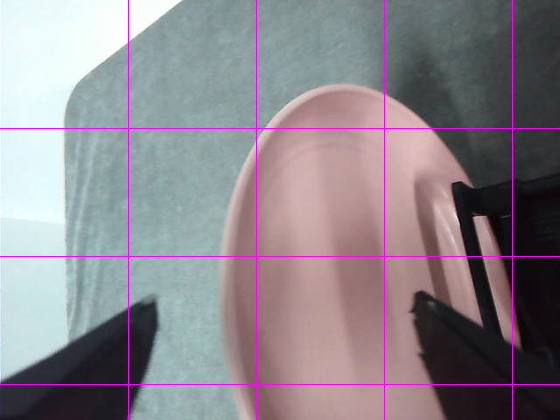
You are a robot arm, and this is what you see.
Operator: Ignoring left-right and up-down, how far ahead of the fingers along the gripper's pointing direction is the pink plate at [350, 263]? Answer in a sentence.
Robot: Ignoring sideways offset, the pink plate at [350, 263] is ahead of the fingertips along the tool axis by 7.1 centimetres.
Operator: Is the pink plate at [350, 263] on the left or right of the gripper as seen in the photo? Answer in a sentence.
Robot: To line up with the pink plate at [350, 263], the gripper must shift right.
